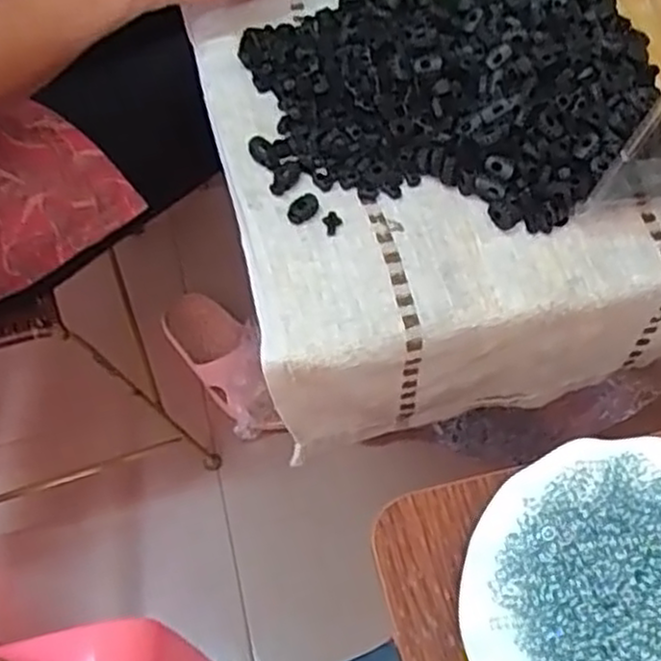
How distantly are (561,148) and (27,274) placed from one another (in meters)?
0.43

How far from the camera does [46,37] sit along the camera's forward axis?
0.56 m

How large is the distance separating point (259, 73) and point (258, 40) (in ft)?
0.11

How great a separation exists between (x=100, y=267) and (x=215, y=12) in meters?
0.29

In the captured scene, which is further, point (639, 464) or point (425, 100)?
point (425, 100)

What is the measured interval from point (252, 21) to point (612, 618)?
0.53 meters

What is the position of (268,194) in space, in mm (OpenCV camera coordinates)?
(-39, -94, 554)

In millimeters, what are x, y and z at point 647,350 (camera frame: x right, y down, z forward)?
(262, 16, 590)

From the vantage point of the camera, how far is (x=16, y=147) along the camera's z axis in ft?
2.09

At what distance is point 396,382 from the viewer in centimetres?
52.7

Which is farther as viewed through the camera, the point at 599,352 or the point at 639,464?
the point at 599,352

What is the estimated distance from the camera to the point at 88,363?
98.6cm

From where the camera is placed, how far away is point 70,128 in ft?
2.14

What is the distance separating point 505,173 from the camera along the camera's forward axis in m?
0.54

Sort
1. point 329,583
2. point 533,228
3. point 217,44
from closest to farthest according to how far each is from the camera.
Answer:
point 533,228, point 217,44, point 329,583

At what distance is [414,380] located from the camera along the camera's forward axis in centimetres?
53.3

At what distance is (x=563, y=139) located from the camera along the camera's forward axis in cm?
53.4

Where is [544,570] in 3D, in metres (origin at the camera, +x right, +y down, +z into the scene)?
(0.108, 0.121, 0.360)

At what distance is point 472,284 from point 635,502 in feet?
0.63

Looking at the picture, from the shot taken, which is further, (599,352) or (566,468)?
(599,352)

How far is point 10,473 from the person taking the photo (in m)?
0.98

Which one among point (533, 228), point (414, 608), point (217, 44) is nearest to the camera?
point (414, 608)

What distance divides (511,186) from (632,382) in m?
0.35
